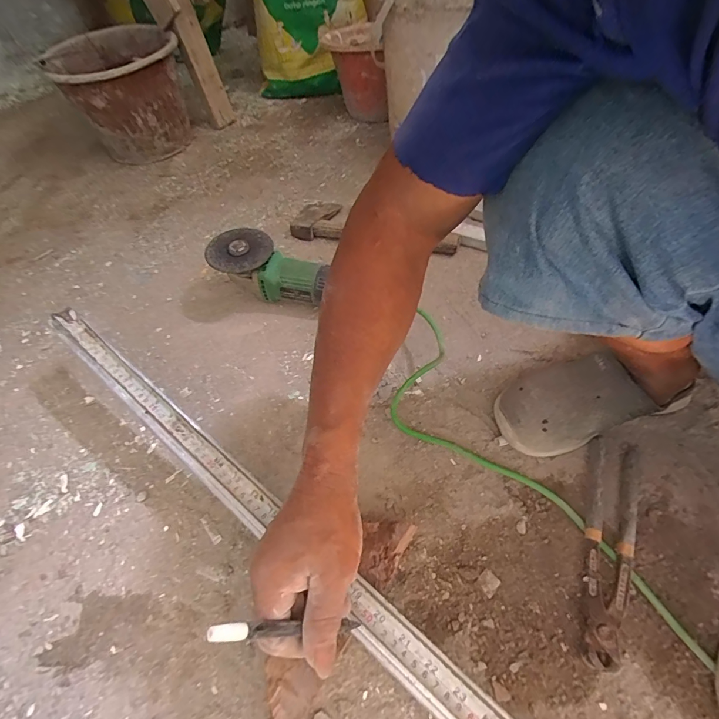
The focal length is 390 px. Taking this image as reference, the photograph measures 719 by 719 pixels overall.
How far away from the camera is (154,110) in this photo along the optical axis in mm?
840

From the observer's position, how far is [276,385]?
0.533m

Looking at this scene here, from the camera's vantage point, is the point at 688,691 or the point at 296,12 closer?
the point at 688,691

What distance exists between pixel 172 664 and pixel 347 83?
1077 mm

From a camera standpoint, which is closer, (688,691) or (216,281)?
(688,691)

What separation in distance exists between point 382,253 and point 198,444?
0.267m

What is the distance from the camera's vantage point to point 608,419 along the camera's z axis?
1.394 ft

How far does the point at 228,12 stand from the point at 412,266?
1432 mm

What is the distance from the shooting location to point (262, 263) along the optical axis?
577 mm

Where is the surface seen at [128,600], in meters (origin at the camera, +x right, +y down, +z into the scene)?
(-0.225, 0.234, 0.384)

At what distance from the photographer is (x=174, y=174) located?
0.883m

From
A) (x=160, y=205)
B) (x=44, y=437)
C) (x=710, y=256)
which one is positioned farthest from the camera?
(x=160, y=205)

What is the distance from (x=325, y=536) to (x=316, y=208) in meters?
0.637

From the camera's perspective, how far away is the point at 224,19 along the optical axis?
123.6 cm

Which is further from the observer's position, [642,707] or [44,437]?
[44,437]

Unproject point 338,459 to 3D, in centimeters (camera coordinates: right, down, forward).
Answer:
(-1.6, 7.4, 29.4)

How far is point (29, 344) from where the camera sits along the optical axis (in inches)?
23.55

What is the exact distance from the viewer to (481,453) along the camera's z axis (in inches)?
18.24

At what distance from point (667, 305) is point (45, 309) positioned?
0.813 meters

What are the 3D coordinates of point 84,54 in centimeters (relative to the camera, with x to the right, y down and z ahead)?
(-54.0, -59.9, 77.4)

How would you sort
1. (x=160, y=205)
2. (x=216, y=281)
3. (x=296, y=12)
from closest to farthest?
(x=216, y=281) → (x=160, y=205) → (x=296, y=12)

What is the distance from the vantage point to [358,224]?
12.07 inches

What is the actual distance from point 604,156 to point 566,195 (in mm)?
23
